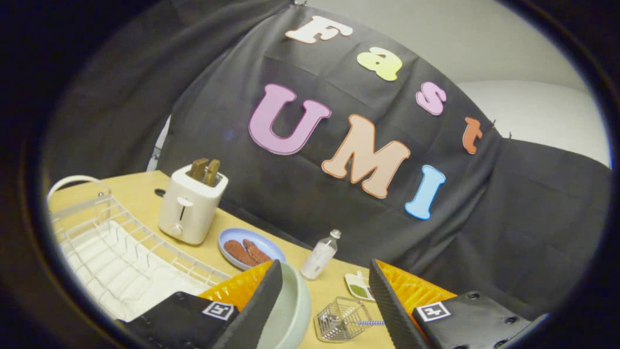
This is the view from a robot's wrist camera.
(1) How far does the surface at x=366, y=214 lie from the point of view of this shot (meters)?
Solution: 0.842
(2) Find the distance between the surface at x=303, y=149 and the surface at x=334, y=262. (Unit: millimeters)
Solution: 549
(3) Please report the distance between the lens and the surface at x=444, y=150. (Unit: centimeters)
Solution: 89.7
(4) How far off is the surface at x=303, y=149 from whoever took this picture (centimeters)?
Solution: 82.5
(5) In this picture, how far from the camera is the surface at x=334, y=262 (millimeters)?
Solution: 670
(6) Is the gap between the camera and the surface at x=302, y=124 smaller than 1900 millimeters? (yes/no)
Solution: yes
